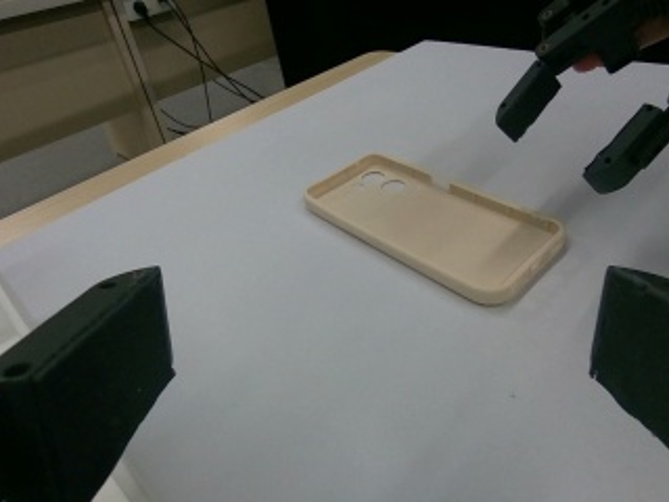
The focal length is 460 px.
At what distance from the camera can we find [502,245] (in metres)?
0.28

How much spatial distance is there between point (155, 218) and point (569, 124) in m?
0.36

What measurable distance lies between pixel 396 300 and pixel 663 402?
184 mm

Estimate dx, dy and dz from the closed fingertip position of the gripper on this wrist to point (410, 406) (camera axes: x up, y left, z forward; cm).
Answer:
(-6.3, -2.3, 9.0)

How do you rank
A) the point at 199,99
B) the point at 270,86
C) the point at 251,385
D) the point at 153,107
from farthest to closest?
the point at 270,86 > the point at 199,99 > the point at 153,107 > the point at 251,385

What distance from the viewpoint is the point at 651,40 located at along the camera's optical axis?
239mm

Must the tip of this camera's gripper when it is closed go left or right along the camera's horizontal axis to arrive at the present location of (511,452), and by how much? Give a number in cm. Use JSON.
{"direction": "right", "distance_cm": 6.0}

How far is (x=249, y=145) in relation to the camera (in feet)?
1.46

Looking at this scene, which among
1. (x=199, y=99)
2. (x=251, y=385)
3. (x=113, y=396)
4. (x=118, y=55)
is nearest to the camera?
(x=113, y=396)

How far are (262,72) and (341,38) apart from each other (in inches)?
32.30

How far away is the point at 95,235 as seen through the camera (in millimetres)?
349

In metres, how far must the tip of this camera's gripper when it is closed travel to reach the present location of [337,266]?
0.17

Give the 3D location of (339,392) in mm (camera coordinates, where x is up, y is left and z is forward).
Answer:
(-67, -3, 214)

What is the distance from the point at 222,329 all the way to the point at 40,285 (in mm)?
145

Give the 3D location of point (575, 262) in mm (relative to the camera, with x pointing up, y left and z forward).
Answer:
(-7, -143, 264)

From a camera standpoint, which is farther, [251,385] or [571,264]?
[571,264]

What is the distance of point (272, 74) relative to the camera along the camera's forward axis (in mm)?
2186

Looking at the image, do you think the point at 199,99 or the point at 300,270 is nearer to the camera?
the point at 300,270

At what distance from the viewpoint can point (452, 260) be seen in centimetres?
27.8

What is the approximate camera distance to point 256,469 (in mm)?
189

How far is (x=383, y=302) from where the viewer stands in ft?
0.84

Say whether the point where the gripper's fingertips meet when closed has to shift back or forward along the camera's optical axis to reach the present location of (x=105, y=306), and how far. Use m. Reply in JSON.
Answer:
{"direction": "back", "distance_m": 0.038}

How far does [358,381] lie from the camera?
21.7 cm

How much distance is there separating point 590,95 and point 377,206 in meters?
0.27

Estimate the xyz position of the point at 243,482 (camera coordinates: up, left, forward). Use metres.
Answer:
(-0.095, 0.037, 0.185)

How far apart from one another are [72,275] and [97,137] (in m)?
2.37

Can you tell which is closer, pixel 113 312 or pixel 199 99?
pixel 113 312
